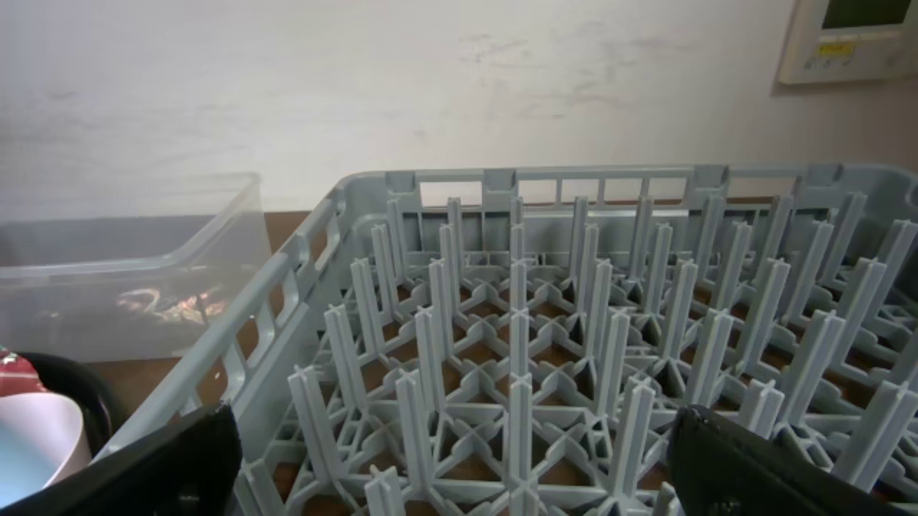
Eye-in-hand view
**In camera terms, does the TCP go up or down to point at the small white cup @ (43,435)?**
down

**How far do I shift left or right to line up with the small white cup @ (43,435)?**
left by 9.4in

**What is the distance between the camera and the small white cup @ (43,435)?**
10.5in

